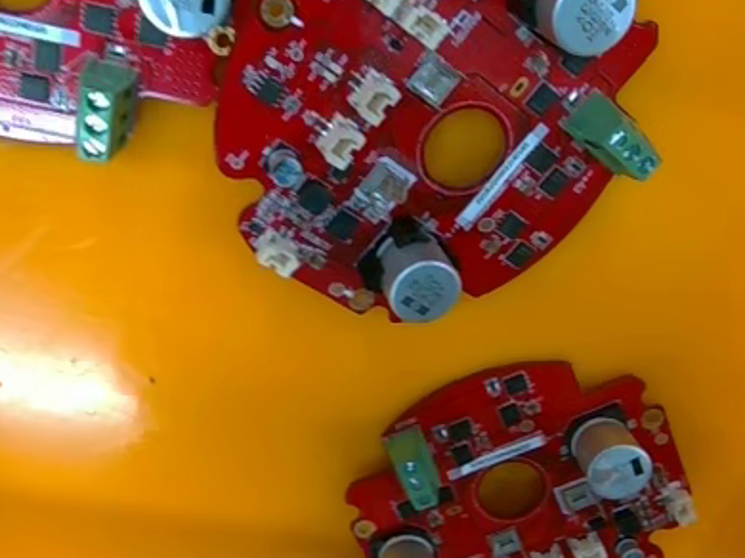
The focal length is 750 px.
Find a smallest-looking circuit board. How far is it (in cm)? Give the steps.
Position in the image: (514, 515)
Endpoints: (354, 533), (682, 468)
Apparent size = √((682 − 354)² + (533 − 468)²) = 334 px
Actual size ≈ 9.2 cm
Distance = focal length × actual size ÷ apparent size = 750 × 9.2 ÷ 334 = 20.7 cm
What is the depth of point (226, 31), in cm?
14.4
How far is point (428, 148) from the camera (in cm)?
16.2
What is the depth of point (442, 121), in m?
0.159
